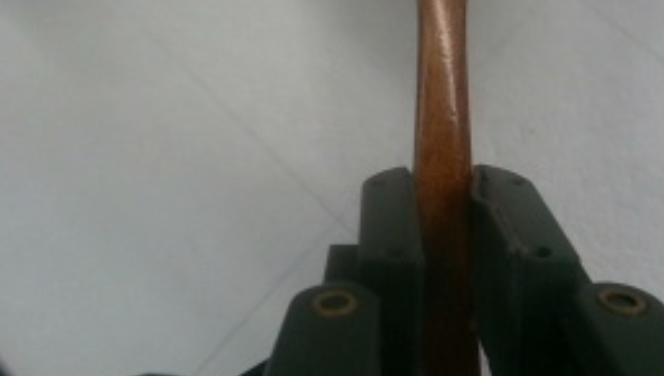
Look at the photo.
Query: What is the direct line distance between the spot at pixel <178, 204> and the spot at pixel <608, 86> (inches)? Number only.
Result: 5.1
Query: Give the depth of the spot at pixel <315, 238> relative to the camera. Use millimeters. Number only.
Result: 165
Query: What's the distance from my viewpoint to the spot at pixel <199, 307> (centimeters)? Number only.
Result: 17.2
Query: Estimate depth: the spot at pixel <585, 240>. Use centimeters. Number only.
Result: 14.4
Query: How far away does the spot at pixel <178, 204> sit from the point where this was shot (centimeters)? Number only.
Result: 17.7
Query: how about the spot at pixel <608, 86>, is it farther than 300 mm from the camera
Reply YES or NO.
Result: NO.
